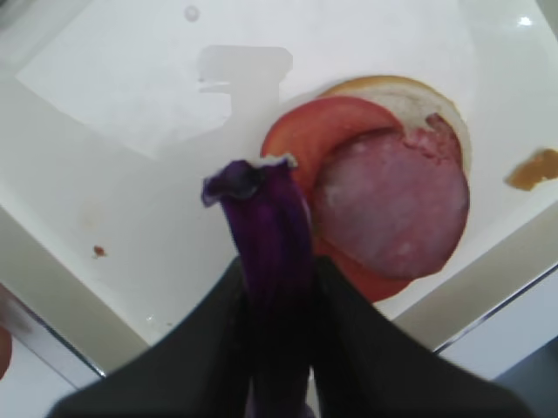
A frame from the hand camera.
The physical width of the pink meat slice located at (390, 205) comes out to 2.4 in.
